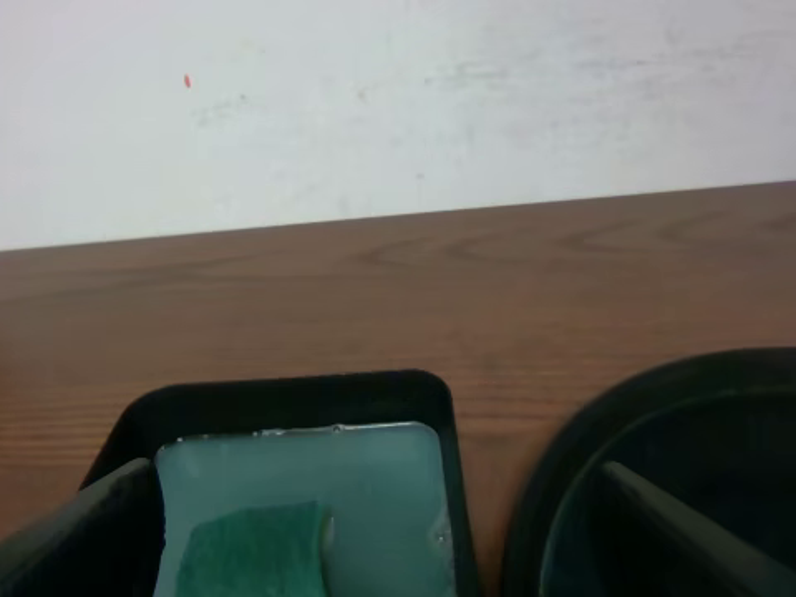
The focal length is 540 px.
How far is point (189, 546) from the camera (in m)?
0.24
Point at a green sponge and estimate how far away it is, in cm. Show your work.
Pixel: (251, 554)
Opposite edges: (186, 549), (320, 549)
Apparent size = 320 - 186 = 134 px
Actual size ~ 6.1 cm
Depth = focal length * actual size / apparent size = 540 * 6.1 / 134 = 24.6 cm
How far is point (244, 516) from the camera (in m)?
0.25
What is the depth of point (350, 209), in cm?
61.0
